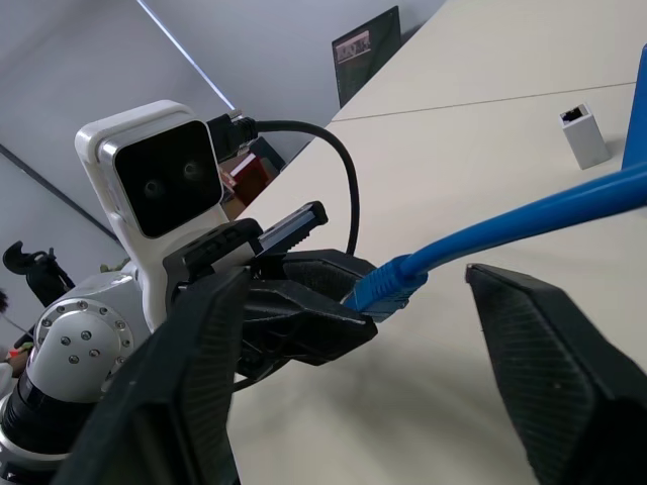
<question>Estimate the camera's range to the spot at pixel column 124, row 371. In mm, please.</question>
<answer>67 mm</answer>
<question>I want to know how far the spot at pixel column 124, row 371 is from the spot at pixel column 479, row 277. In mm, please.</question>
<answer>78 mm</answer>
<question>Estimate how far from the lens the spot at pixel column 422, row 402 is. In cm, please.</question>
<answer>21.4 cm</answer>
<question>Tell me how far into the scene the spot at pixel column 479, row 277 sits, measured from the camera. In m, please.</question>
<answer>0.095 m</answer>
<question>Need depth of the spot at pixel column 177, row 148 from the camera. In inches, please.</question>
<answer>5.9 in</answer>
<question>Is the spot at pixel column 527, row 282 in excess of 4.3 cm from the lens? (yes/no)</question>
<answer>yes</answer>
